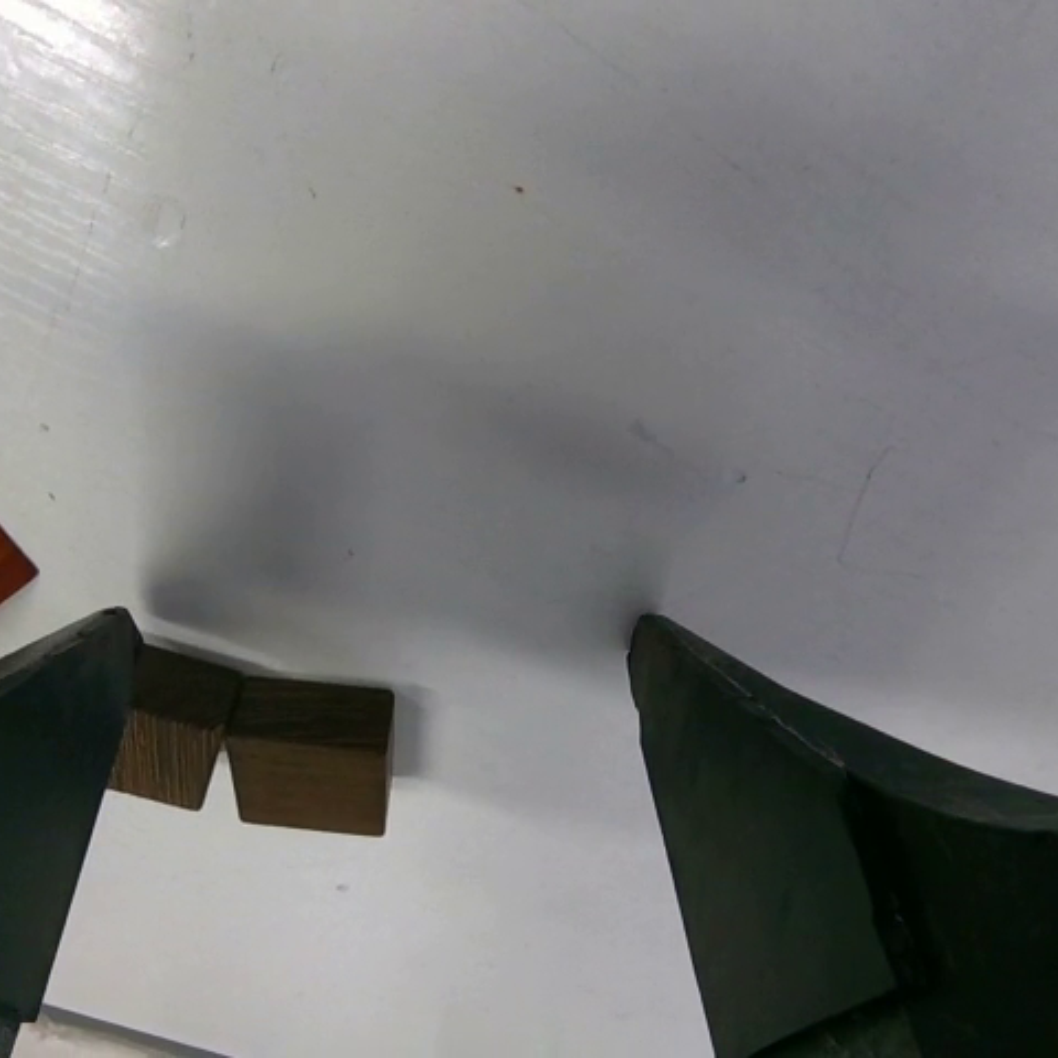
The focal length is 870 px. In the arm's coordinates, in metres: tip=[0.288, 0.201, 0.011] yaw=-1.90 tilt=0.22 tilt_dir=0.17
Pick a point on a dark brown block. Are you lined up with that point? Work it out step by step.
Dark brown block: at (307, 743)
Going straight down, the gripper lands at: (382, 614)
Offset right in the image ~ -0.013 m
Offset up in the image ~ -0.021 m
Image right, in the arm's axes = (cos(yaw), sin(yaw)) = (cos(-1.90), sin(-1.90)) = (-0.323, -0.946)
Image up, in the arm's axes = (-sin(yaw), cos(yaw)) = (0.946, -0.323)
Move = offset right * image right + offset up * image up = -0.013 * (-0.323, -0.946) + (-0.021) * (0.946, -0.323) = (-0.016, 0.019) m
Goal = tip + move = (0.288, 0.201) + (-0.016, 0.019) = (0.272, 0.220) m
Distance to move = sqrt((-0.016)**2 + 0.019**2) = 0.025 m
Lined up (within 0.02 m)? 0.025 >= 0.02, so no
